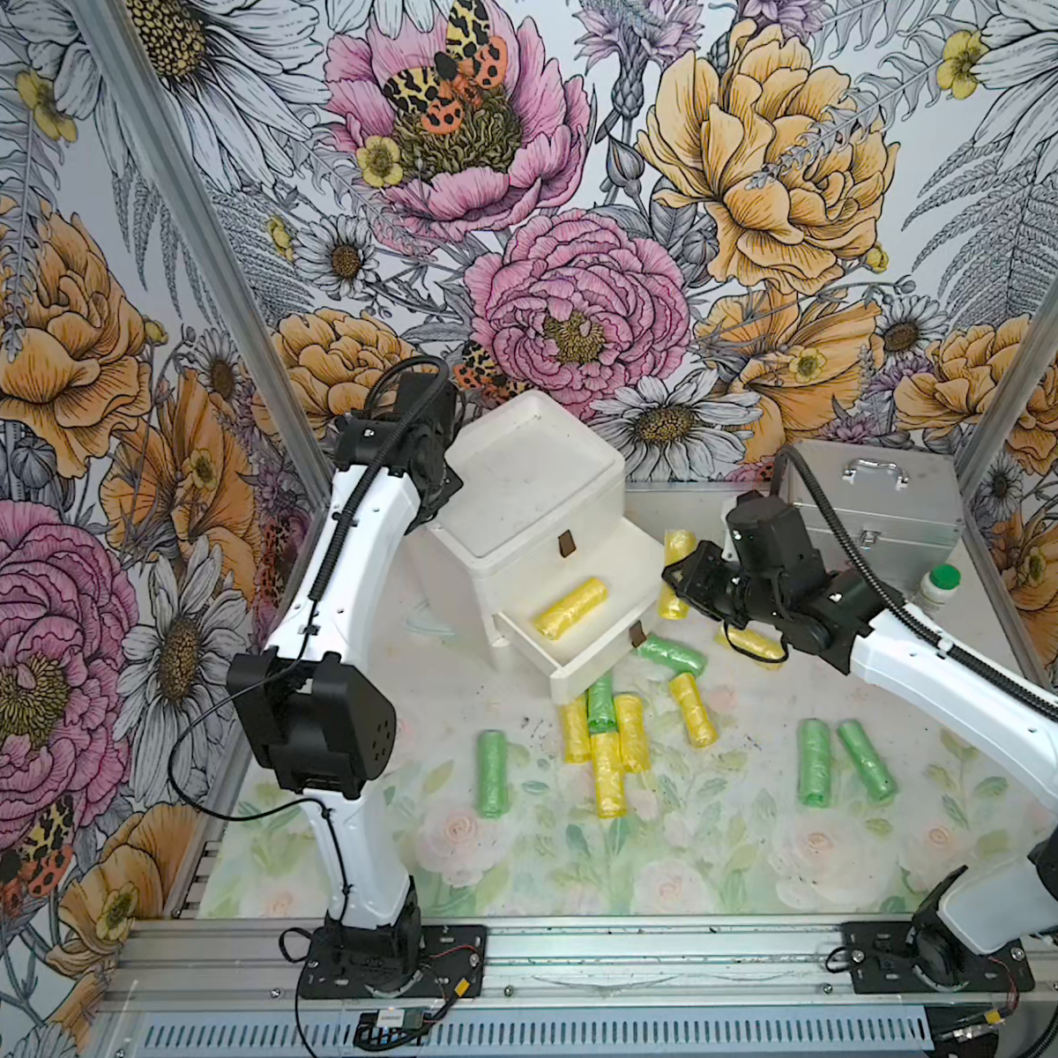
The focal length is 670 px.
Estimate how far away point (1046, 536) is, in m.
1.045
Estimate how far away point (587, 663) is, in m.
0.842
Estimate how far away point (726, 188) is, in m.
0.881
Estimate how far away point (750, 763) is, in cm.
91.3
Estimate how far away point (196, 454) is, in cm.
90.2
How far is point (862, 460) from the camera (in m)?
1.053
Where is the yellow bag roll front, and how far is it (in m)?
(609, 746), 0.897 m
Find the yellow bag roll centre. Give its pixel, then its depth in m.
(632, 715), 0.928 m
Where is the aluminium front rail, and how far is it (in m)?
(514, 987), 0.745 m
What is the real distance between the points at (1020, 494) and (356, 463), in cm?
104.2
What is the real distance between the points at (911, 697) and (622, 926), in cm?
47.0
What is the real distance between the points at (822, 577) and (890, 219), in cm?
58.3
